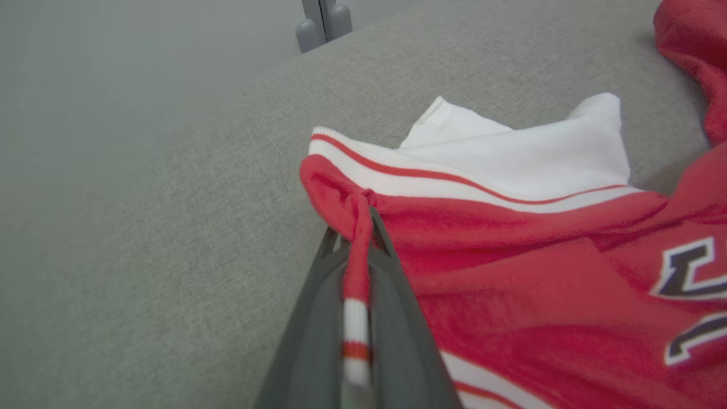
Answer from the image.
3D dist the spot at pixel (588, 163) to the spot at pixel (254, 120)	20.4 centimetres
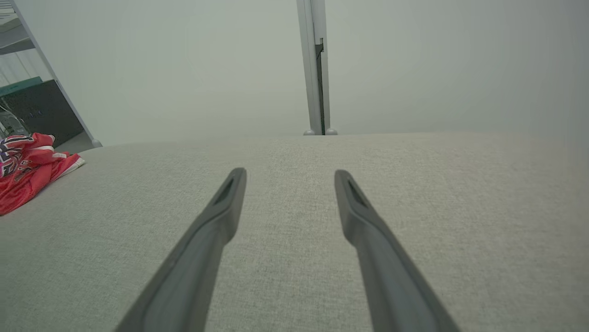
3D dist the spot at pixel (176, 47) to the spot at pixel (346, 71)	50.1 centimetres
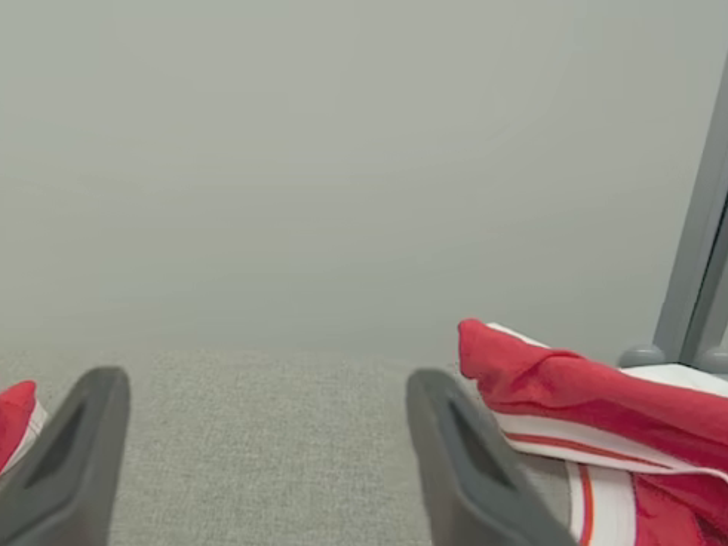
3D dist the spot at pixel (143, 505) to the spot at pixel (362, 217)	42.8 centimetres
